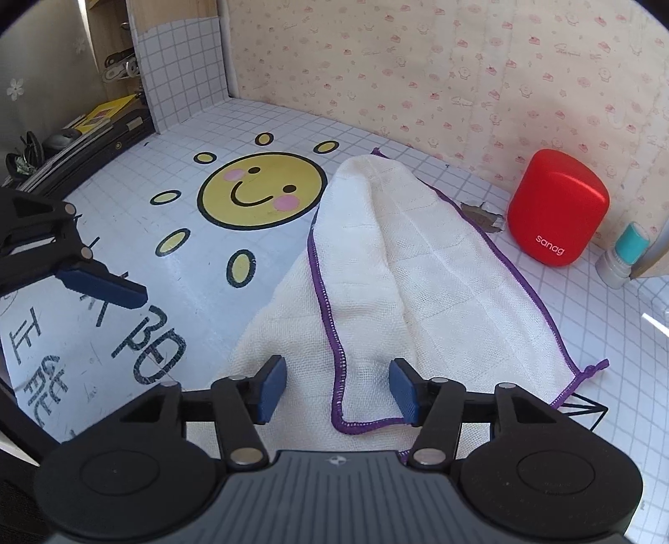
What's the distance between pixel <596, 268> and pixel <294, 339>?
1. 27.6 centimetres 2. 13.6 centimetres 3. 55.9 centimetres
1. 27.6 centimetres
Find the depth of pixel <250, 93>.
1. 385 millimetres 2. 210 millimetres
1. 385 millimetres
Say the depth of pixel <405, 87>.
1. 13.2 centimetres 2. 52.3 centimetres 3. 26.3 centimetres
3. 26.3 centimetres
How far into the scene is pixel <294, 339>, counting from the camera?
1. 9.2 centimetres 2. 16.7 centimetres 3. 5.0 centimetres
2. 16.7 centimetres
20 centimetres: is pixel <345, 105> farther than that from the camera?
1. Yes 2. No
1. Yes
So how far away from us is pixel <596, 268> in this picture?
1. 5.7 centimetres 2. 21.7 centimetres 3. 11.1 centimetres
2. 21.7 centimetres
